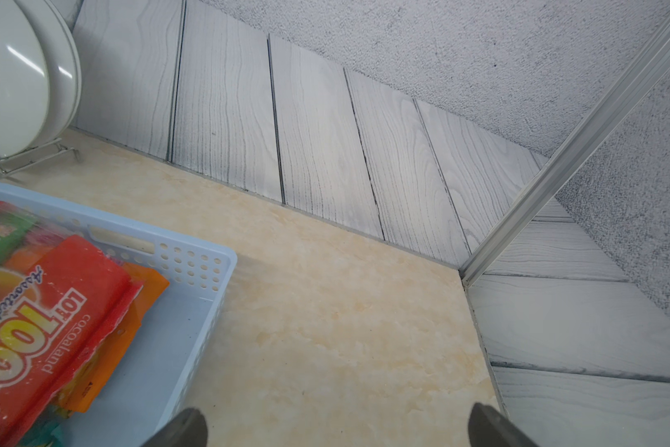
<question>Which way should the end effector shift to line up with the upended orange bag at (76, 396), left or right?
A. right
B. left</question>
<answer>B. left</answer>
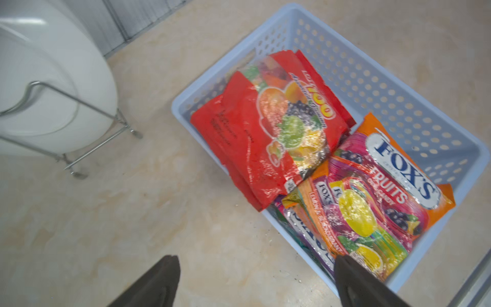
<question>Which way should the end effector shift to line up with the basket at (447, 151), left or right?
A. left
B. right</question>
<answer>B. right</answer>
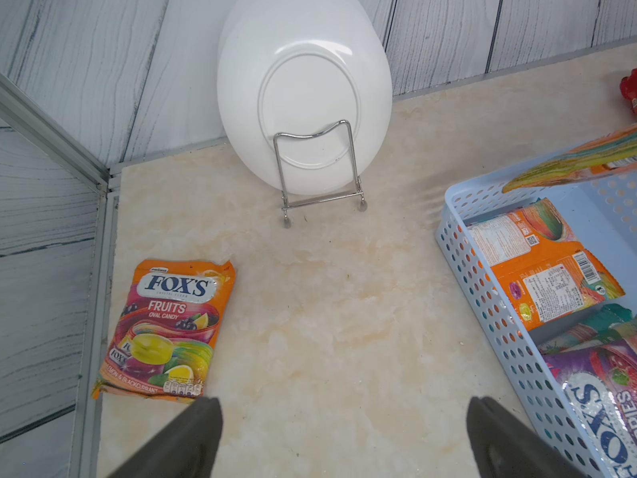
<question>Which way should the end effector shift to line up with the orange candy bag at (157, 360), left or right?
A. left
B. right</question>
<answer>A. left</answer>
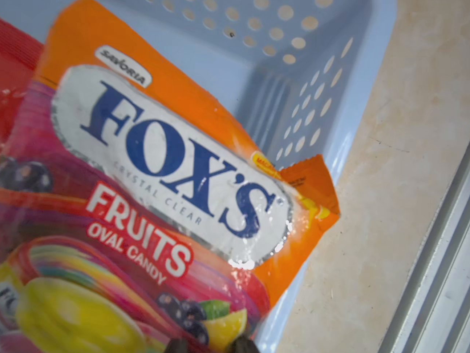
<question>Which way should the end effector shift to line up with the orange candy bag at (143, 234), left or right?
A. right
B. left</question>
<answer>B. left</answer>
